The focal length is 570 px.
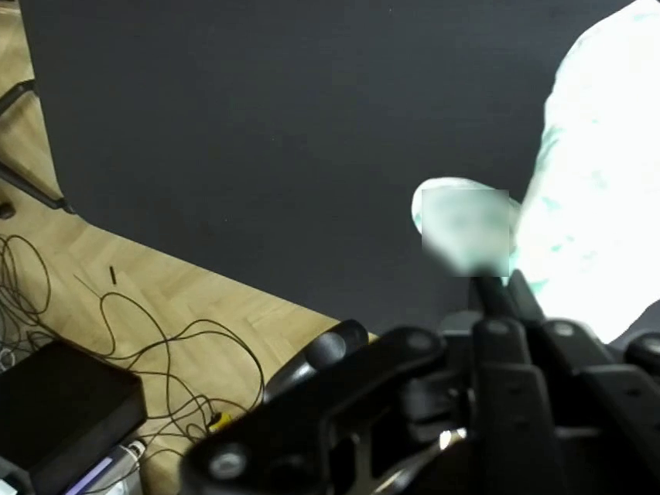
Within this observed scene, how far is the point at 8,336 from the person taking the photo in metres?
2.793

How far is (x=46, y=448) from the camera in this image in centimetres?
215.7

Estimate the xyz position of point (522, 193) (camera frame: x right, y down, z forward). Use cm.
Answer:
(15.7, -4.4, 44.9)

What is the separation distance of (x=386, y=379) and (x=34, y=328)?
2.865 metres

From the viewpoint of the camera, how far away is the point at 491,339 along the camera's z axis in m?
0.120

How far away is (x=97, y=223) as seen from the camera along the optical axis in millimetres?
754

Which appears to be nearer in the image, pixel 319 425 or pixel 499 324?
pixel 319 425

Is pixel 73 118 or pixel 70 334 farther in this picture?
pixel 70 334

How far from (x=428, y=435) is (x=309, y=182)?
0.444 meters

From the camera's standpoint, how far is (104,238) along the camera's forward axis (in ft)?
6.906

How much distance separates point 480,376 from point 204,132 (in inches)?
20.96

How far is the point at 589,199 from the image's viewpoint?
163mm

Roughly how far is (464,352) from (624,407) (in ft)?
0.131

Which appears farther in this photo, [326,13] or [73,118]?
[73,118]

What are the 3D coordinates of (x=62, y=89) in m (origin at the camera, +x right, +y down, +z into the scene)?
(-0.293, -0.175, 0.667)

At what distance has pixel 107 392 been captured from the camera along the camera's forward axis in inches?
92.90

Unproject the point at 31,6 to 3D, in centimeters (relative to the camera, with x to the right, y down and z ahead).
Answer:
(-30.7, -25.1, 63.0)

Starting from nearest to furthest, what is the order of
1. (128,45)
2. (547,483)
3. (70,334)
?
(547,483)
(128,45)
(70,334)

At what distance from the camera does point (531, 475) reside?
0.073m

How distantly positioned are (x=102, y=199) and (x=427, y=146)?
0.434 meters

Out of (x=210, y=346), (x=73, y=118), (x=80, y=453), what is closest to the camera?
(x=73, y=118)

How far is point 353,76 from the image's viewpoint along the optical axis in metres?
0.477

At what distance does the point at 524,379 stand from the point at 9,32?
2257 mm
